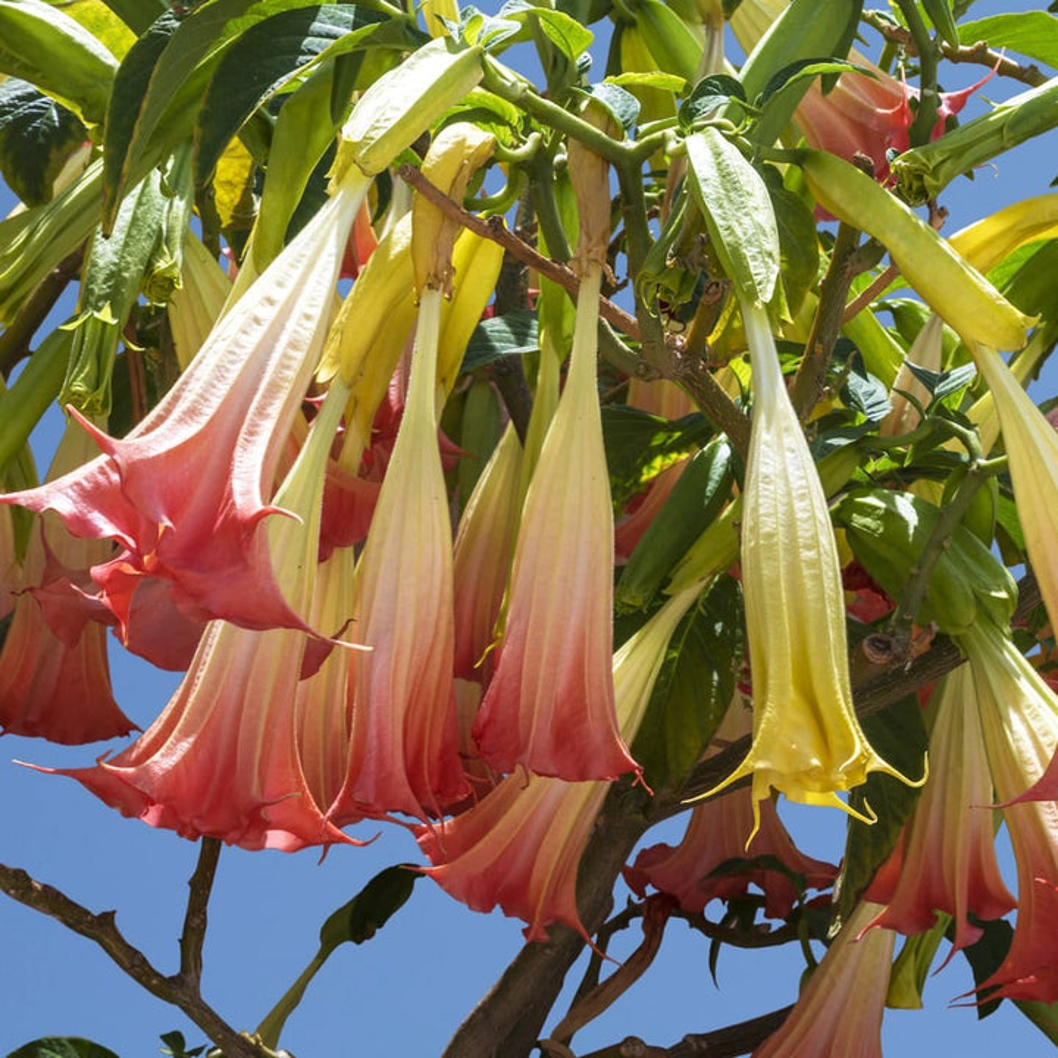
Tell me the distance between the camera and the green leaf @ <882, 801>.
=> About 46.6 inches.
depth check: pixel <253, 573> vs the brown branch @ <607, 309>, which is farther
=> The brown branch @ <607, 309>.
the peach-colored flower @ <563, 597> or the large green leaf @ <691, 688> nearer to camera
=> The peach-colored flower.
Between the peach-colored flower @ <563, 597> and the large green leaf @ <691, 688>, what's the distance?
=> About 10.6 inches.
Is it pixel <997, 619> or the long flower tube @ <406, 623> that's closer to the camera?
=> The long flower tube @ <406, 623>.
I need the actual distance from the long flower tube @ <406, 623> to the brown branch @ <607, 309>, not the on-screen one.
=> About 6.0 inches.
